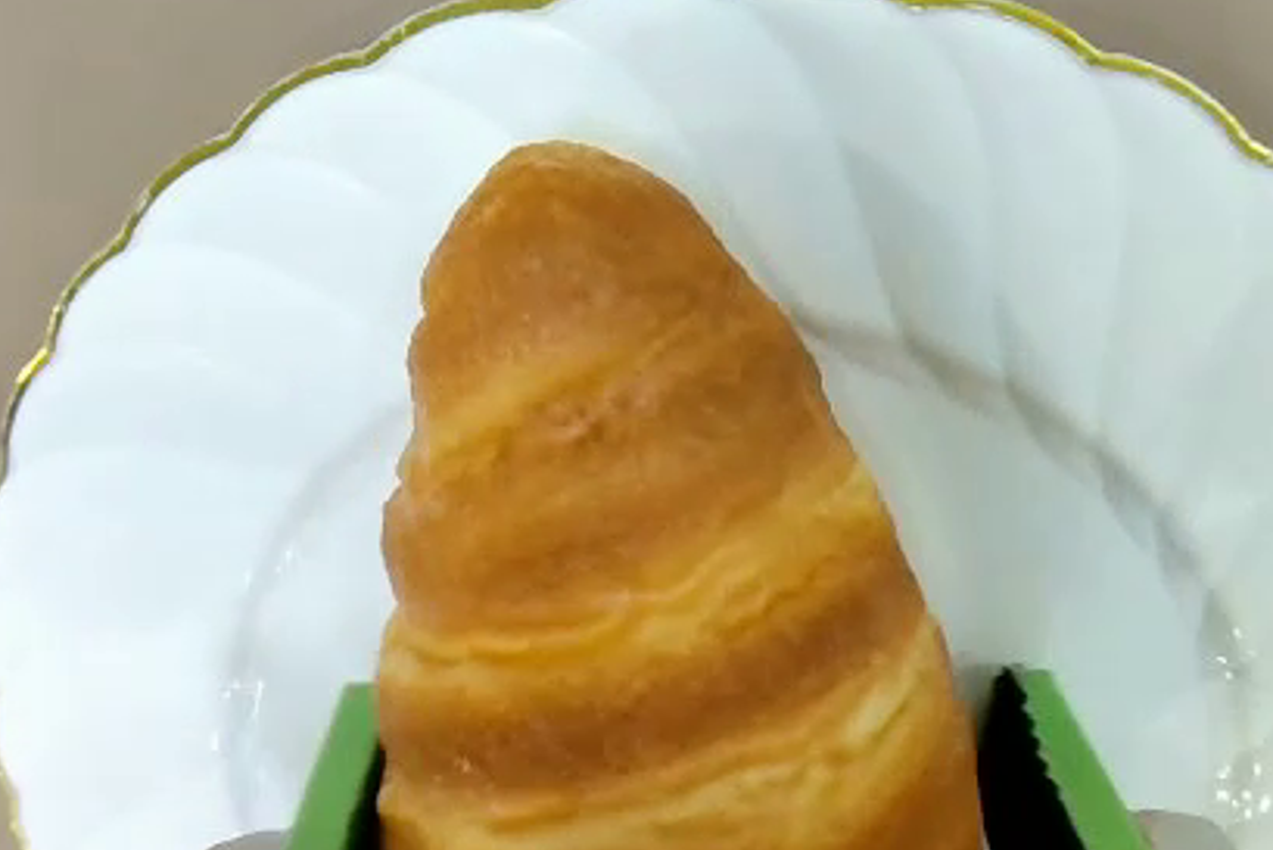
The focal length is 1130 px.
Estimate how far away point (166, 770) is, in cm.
15.5
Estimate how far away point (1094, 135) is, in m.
0.110
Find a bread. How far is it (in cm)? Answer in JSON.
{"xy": [648, 586], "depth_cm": 10.0}
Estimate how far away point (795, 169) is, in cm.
11.8
